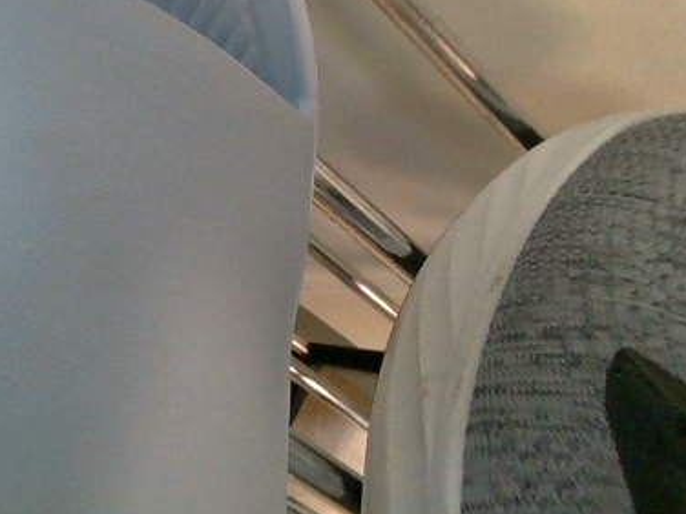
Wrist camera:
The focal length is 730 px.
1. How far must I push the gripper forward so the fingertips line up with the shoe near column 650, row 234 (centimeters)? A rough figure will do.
6 cm
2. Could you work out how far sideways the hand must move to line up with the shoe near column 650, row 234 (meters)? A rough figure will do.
right 0.08 m
